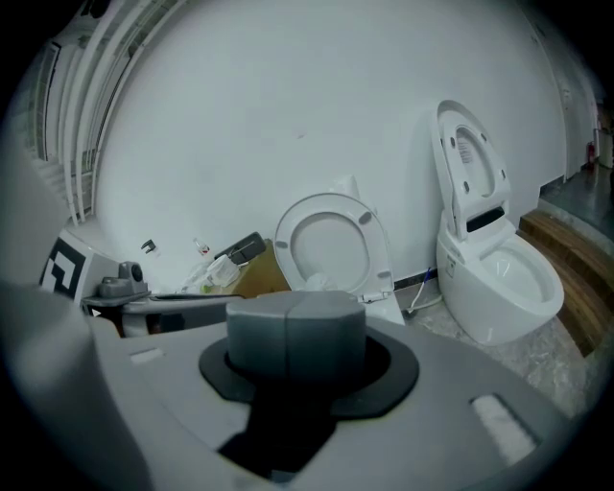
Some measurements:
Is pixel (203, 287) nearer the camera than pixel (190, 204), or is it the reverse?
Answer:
pixel (203, 287)
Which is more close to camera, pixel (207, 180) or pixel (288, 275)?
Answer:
pixel (288, 275)
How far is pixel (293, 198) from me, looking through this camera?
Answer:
approximately 66.7 centimeters
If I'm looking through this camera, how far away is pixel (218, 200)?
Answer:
approximately 71.6 centimeters
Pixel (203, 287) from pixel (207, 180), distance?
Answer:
approximately 56.2 centimeters
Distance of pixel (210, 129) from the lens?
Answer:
approximately 54.1 centimeters
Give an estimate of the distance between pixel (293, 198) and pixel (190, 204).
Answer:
approximately 67.8 centimeters
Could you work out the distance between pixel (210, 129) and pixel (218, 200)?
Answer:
approximately 38.5 centimeters
